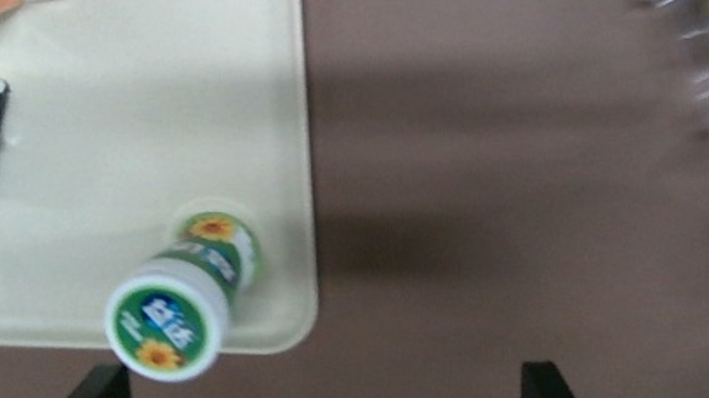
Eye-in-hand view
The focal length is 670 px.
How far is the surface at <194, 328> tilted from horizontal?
4 deg.
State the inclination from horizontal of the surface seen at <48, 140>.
0 deg.
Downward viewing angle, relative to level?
69 deg.
